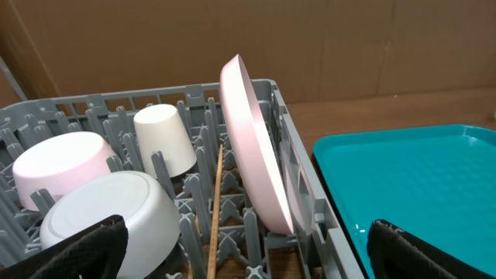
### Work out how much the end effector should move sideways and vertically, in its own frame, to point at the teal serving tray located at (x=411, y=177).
Aligning the claw with the teal serving tray located at (x=411, y=177) in the gripper's own frame takes 229 millimetres to the right and 129 millimetres down.

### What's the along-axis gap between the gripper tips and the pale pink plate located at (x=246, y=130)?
Looks like 90 millimetres.

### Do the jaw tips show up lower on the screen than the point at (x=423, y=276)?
No.

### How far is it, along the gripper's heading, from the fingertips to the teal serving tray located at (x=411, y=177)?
Looks like 223 millimetres.

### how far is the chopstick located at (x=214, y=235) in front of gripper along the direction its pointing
About 122 millimetres along the axis.

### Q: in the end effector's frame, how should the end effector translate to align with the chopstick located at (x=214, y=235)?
Adjust 36 millimetres to the left and 132 millimetres down.

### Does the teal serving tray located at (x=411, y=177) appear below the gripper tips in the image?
No.

